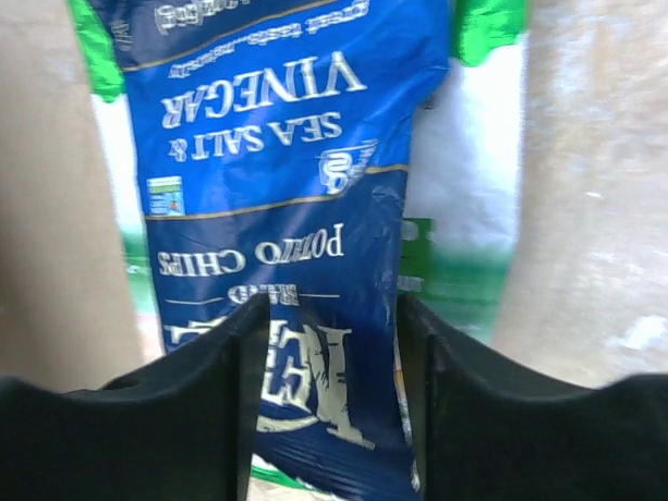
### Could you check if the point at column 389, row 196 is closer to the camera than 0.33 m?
Yep

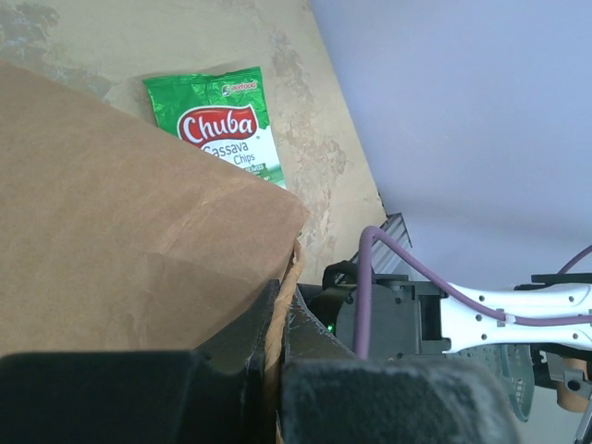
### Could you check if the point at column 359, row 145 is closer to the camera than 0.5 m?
Nope

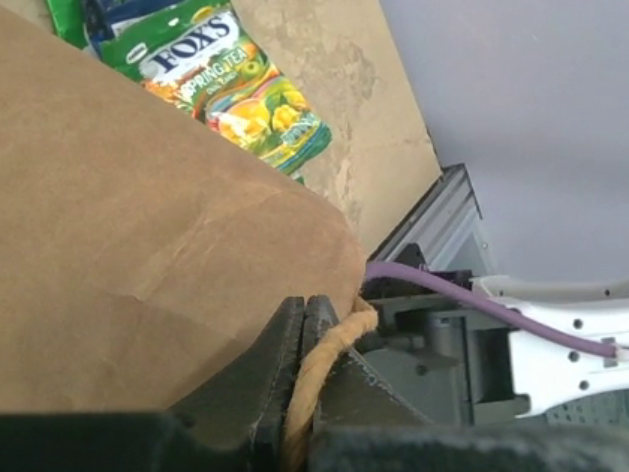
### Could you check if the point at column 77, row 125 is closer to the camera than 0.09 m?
Nope

